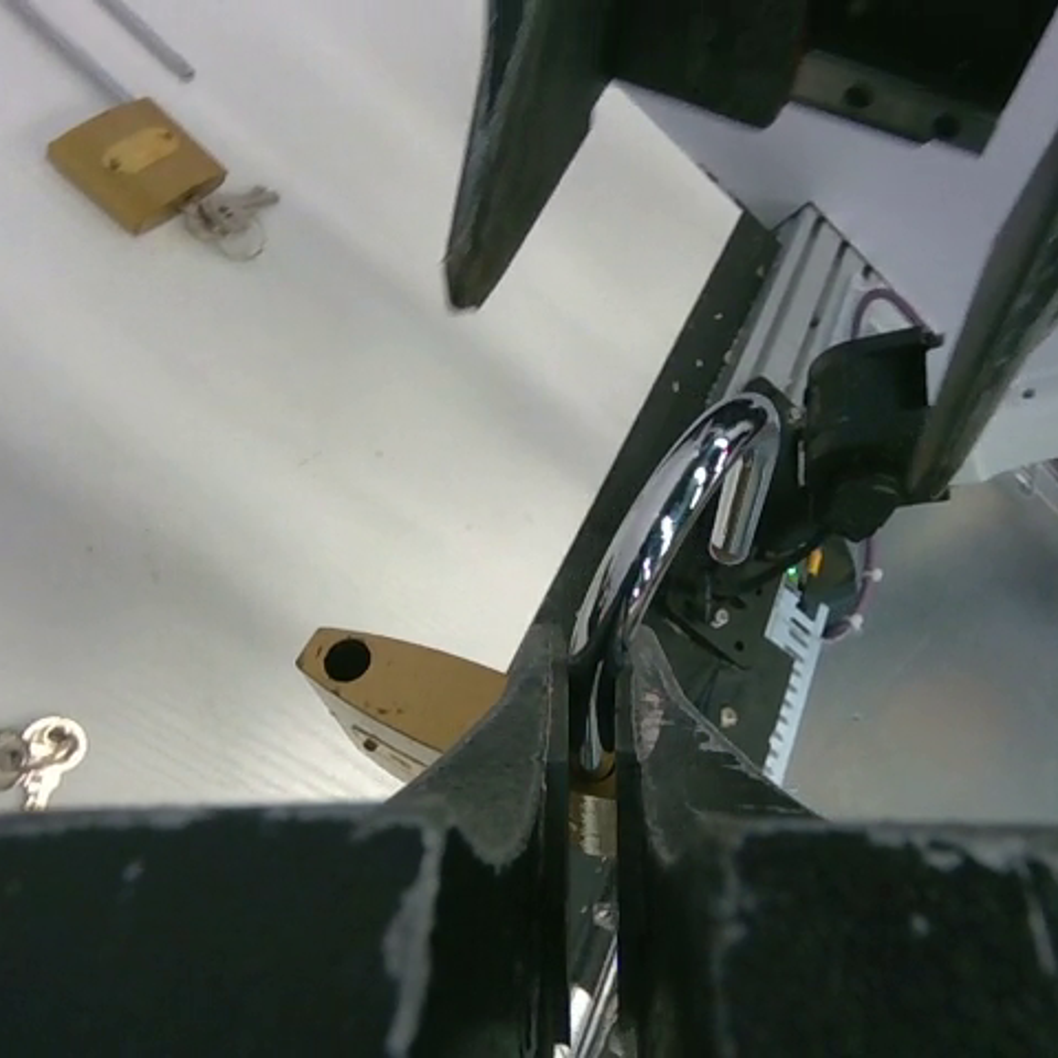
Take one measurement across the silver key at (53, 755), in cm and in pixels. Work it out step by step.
Physical span ≈ 2.5 cm
Opposite edges: (52, 791), (56, 716)
Span in the image = sqrt((56 - 52)^2 + (791 - 716)^2) = 75 px
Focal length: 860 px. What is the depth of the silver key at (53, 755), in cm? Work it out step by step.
Depth = focal length * physical span / span in the image = 860 * 2.5 / 75 = 28.7 cm
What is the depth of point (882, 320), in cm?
70.6
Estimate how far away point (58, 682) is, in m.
0.303
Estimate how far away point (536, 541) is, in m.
0.443
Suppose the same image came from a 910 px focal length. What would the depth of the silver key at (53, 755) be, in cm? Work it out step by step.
Depth = focal length * physical span / span in the image = 910 * 2.5 / 75 = 30.3 cm
